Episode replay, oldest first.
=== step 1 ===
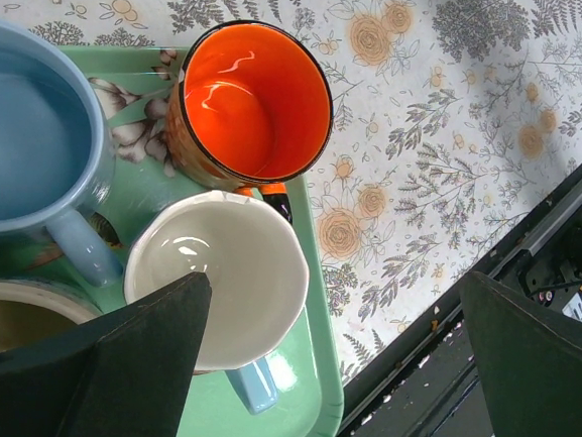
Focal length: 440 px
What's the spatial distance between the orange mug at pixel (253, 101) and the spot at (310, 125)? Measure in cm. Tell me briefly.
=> Around 6.8cm, point to point.
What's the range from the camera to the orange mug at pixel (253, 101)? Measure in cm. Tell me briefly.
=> Around 32.3cm.
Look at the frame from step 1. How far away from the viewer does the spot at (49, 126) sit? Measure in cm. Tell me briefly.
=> 27.4cm.
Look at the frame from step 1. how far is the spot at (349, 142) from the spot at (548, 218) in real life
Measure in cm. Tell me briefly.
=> Just about 26.5cm.
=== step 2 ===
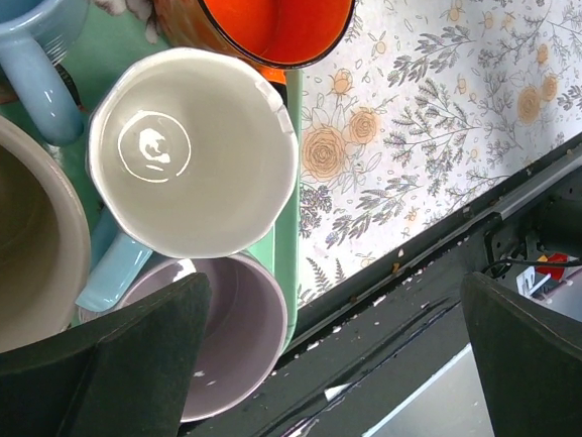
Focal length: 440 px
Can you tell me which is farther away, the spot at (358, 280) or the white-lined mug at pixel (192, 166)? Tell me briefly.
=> I'd go with the spot at (358, 280).
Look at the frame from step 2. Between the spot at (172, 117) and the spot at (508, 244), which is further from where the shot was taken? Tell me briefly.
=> Looks like the spot at (508, 244).
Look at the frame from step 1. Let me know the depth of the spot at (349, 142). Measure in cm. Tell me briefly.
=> 36.4cm, roughly.
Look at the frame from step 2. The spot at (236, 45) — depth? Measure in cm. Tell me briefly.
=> About 20.1cm from the camera.
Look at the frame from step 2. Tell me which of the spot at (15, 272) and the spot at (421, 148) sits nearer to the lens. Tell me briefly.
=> The nearer one is the spot at (15, 272).
